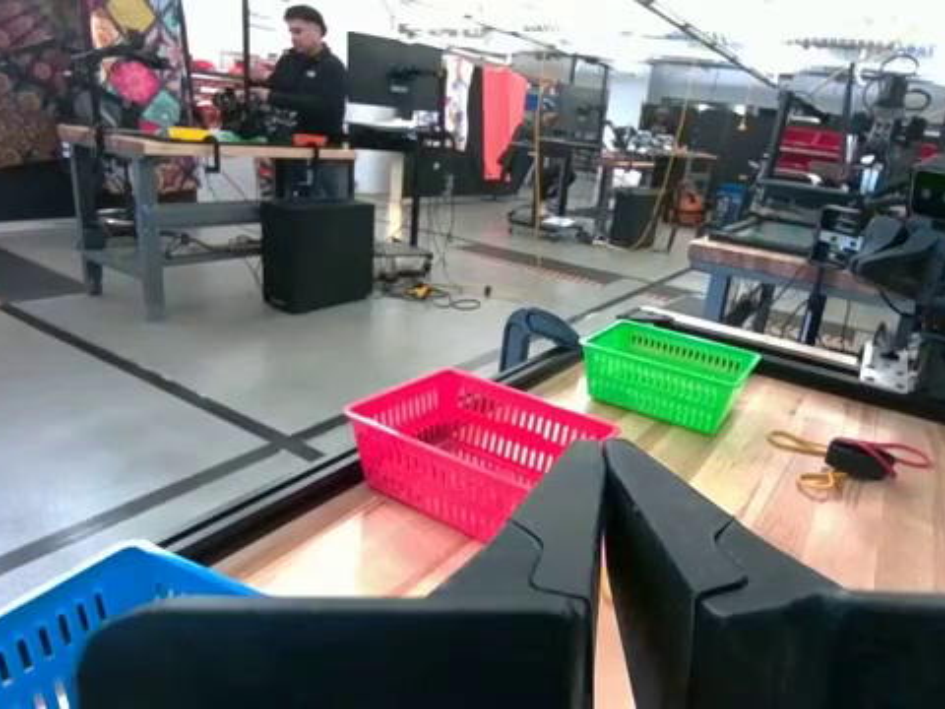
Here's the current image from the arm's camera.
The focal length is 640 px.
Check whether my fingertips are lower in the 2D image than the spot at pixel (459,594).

No.

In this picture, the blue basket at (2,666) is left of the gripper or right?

Left.

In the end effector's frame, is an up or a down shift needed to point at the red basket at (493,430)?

For pointing at the red basket at (493,430), the required vertical shift in gripper coordinates is down.

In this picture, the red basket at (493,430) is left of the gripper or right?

Left.

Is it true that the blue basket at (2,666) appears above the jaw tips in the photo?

No.

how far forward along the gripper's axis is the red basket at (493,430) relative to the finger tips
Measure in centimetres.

33.4 centimetres more.

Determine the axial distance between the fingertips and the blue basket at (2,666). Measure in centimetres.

7.7 centimetres.

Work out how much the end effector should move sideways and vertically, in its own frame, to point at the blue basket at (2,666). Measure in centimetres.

It's 20.4 centimetres to the left and 12.4 centimetres down.

